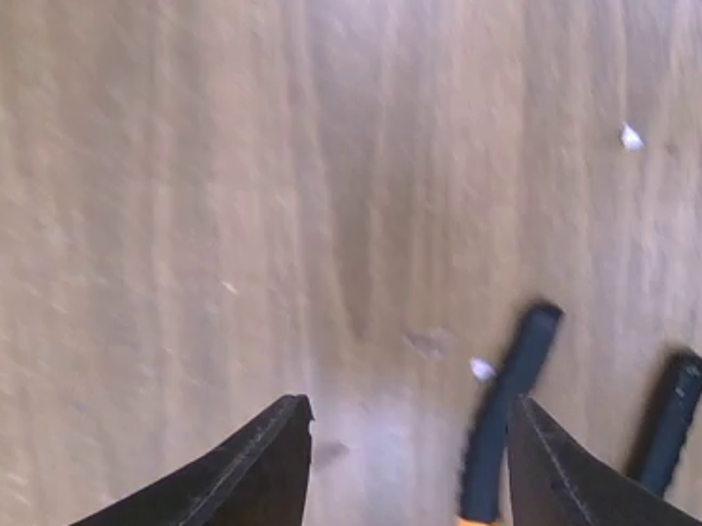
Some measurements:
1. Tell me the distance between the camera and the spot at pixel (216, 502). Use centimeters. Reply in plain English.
About 9.2 centimeters.
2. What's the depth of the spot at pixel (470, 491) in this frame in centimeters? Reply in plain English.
Roughly 18.8 centimeters from the viewpoint.
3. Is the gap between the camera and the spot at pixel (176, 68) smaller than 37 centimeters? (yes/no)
Yes.
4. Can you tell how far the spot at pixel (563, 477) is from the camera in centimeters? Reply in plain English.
The depth is 9.5 centimeters.
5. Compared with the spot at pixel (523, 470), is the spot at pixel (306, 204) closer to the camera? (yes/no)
No.
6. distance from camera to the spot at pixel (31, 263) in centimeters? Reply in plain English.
Somewhere near 21.1 centimeters.
